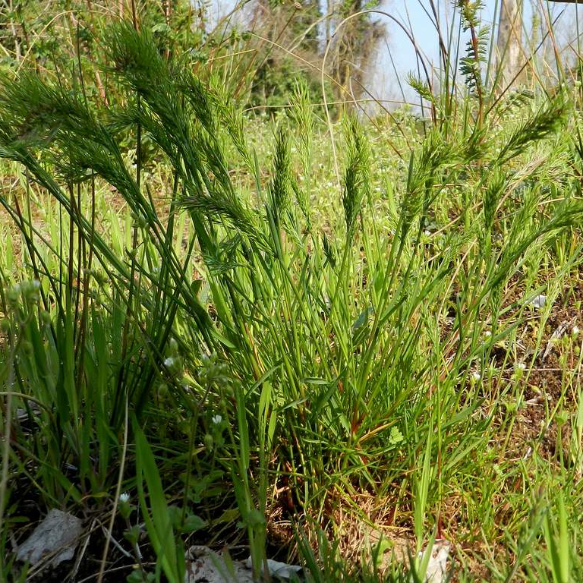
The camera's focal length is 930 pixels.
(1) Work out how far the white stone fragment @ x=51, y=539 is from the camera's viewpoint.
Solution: Depth: 51.0 centimeters.
